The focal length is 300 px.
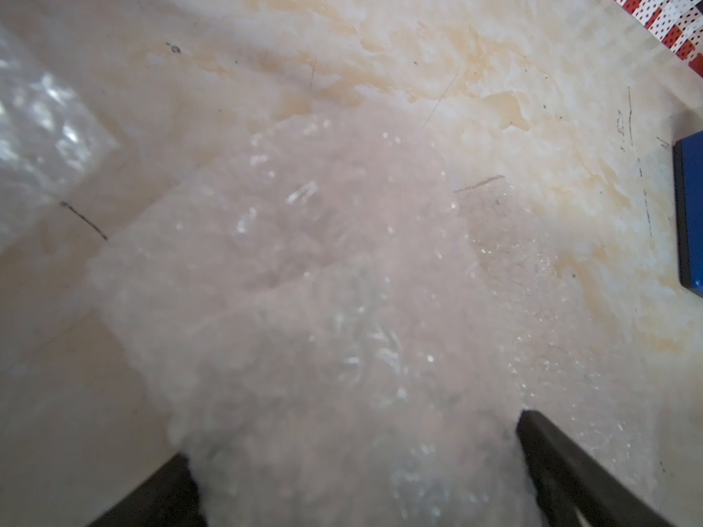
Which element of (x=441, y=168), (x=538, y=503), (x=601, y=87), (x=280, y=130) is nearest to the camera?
(x=538, y=503)

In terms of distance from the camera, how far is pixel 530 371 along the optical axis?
0.522ft

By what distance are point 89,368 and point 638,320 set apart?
313 millimetres

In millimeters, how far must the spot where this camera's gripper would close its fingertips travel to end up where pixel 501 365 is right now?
91

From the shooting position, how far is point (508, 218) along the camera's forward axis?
0.567 ft

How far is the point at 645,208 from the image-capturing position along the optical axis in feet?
0.756

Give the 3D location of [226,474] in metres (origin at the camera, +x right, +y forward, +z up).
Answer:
(-0.032, 0.081, -0.052)

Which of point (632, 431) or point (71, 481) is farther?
point (632, 431)

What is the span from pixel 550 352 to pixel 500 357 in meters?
0.042

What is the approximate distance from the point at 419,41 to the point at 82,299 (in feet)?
0.654

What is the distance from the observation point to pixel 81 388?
0.336 ft

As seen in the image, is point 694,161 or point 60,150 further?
point 694,161

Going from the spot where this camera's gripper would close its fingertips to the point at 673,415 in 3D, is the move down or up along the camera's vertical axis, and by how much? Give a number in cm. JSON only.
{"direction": "down", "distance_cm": 5.5}

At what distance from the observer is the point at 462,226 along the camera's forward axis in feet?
0.522

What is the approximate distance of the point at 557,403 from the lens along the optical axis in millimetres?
162

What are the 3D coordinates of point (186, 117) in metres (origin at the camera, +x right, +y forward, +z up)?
(-0.066, 0.125, 0.055)

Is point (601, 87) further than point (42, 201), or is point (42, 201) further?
point (601, 87)

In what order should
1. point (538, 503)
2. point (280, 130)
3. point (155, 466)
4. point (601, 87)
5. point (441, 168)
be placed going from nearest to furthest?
point (538, 503)
point (155, 466)
point (280, 130)
point (441, 168)
point (601, 87)

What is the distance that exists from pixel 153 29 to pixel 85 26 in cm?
2.1

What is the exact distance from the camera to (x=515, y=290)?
165 millimetres

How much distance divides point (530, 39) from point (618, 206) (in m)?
0.140

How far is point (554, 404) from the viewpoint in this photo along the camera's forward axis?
0.528 ft

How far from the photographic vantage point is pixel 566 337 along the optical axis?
173 mm

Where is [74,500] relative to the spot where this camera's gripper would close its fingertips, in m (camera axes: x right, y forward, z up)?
(-0.092, 0.002, -0.018)

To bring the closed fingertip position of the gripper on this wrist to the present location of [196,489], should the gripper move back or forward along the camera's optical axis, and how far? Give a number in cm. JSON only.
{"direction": "back", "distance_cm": 1.7}

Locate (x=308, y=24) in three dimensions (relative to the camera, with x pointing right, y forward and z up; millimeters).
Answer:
(-21, 150, 113)

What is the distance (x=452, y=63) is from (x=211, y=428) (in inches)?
8.36
